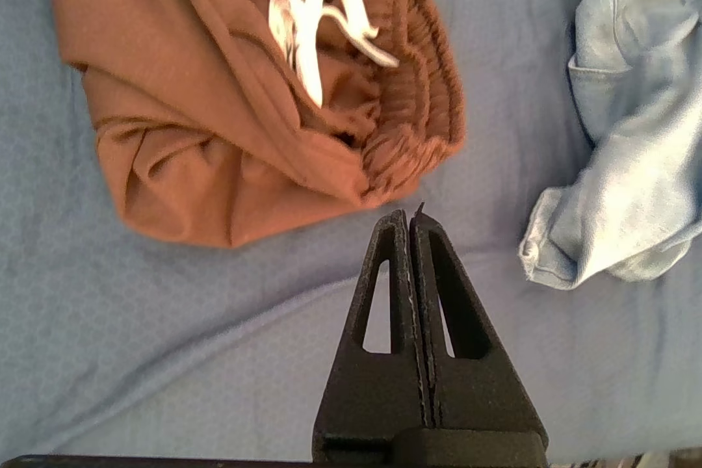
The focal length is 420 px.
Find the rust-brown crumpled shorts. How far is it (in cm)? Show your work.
Location: (240, 130)
Opposite edges: (92, 124), (465, 124)
Span in pixels = 465 − 92 = 373 px
Physical span ≈ 21.4 cm
Distance = focal length × physical span / span in pixels = 420 × 21.4 / 373 = 24.1 cm
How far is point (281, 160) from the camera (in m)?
0.24
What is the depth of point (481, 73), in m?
0.34
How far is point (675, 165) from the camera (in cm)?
32.7
